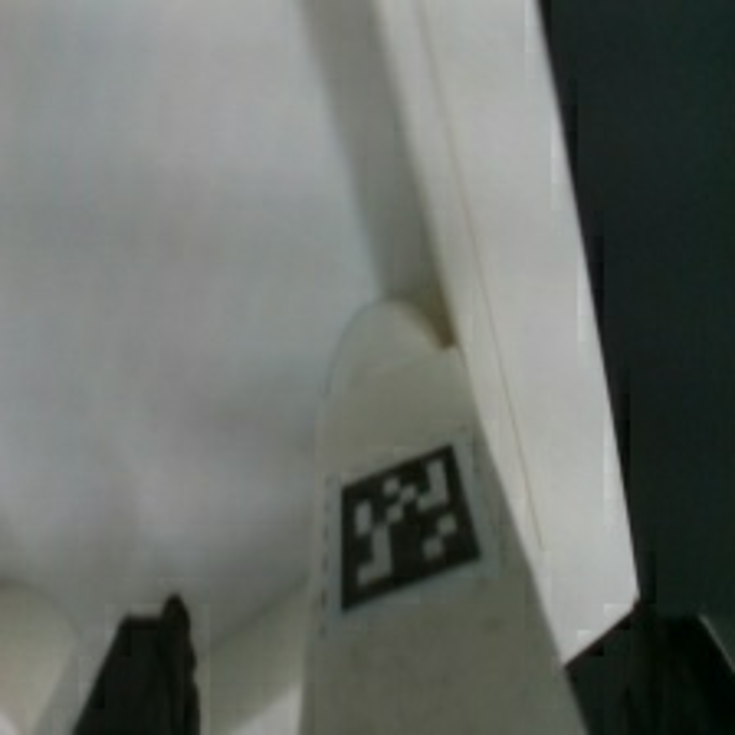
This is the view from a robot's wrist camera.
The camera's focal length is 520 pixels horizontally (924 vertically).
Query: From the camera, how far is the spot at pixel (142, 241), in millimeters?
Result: Maybe 131 millimeters.
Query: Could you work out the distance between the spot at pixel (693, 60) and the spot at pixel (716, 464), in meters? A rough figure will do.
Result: roughly 0.07 meters
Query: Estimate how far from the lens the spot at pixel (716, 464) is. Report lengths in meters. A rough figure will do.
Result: I'd say 0.15 meters.
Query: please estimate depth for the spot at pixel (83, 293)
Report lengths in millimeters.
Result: Approximately 133 millimeters.
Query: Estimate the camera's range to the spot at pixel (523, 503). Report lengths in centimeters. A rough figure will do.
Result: The camera is 12 centimeters from the spot at pixel (523, 503).
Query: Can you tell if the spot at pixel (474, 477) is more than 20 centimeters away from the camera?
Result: nope
